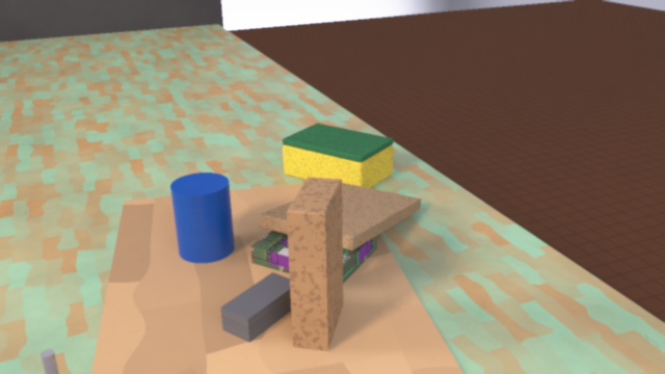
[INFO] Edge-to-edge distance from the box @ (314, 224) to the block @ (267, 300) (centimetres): 0.7 centimeters
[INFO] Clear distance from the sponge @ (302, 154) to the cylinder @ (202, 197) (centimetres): 12.8 centimeters
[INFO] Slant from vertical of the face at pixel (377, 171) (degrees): 0 degrees
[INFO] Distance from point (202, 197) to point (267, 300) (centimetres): 9.8 centimeters
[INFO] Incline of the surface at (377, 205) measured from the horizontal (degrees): 10 degrees
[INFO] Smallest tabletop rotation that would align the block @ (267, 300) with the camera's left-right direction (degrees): 55 degrees
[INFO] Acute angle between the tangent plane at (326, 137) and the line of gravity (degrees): 90 degrees
